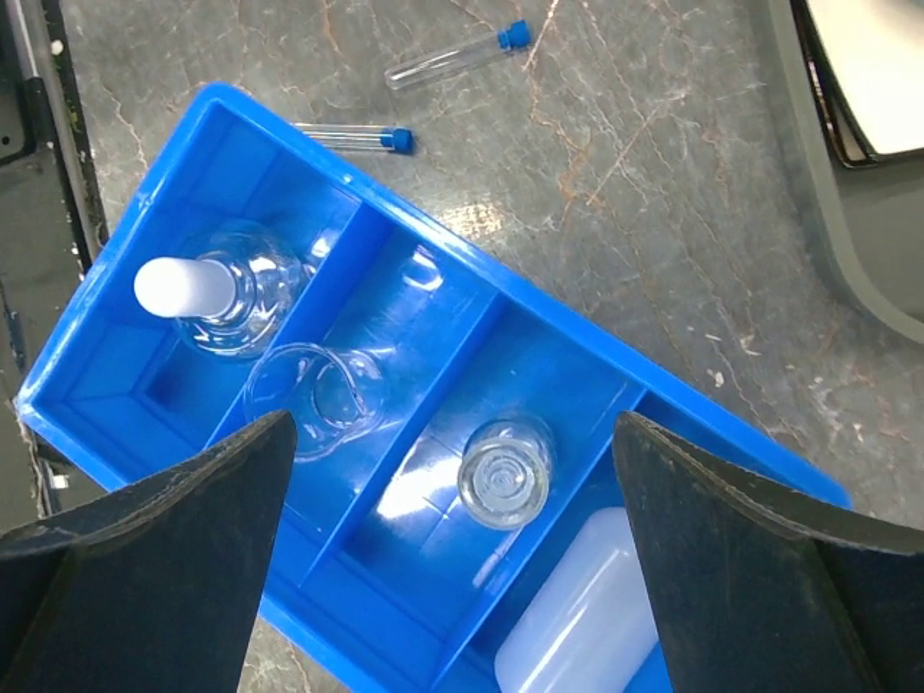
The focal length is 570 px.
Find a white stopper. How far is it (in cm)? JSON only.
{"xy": [217, 295], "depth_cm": 27.1}
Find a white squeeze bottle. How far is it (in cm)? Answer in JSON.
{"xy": [576, 620], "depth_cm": 26.7}
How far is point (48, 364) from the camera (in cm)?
28.3
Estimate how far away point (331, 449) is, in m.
0.339
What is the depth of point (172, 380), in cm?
35.7
